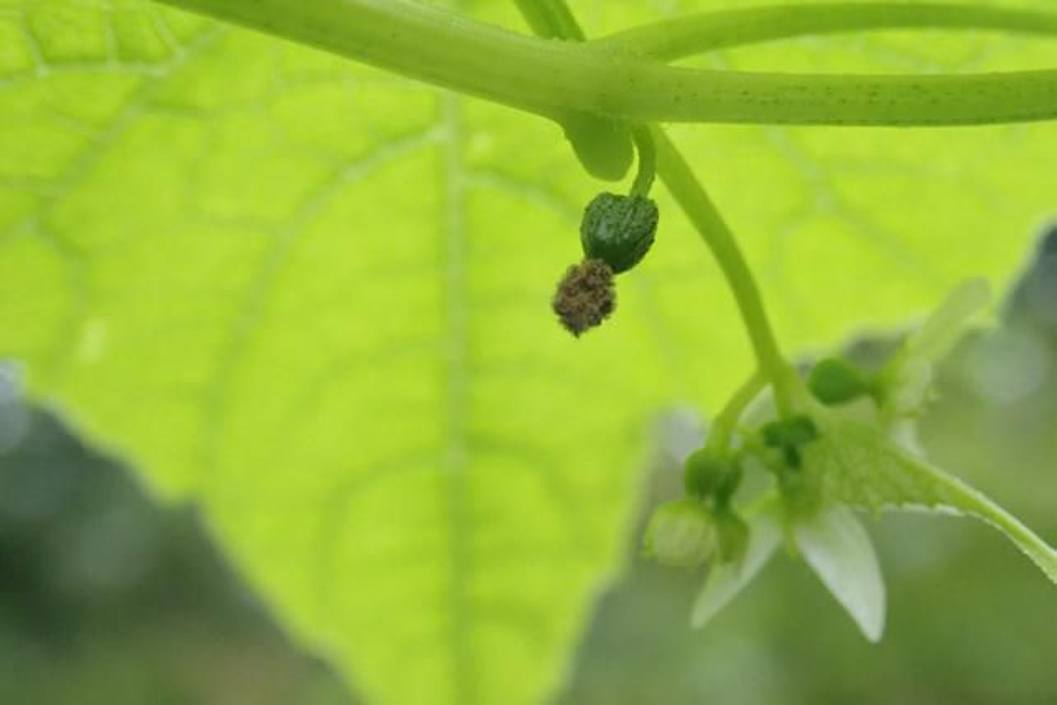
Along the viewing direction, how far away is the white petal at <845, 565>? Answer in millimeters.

183 millimeters.

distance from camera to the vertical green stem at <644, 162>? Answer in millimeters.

Estimated at 160 millimeters.

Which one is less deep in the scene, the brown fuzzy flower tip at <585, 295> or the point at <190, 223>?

The brown fuzzy flower tip at <585, 295> is the nearer one.

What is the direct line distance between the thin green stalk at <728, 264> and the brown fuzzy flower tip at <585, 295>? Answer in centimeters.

I get 2.0 centimeters.

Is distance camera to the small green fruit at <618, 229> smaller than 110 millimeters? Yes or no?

No.

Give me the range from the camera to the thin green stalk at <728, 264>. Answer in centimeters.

Depth: 17.7 centimeters.

